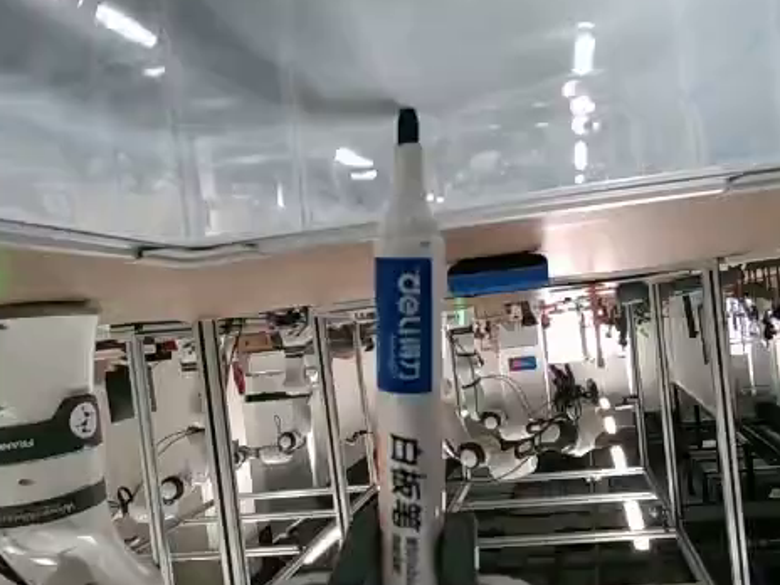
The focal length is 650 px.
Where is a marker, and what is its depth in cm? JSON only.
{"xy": [407, 427], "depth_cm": 13.2}
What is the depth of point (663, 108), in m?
0.17
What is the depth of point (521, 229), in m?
0.47
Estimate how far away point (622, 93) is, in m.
0.15
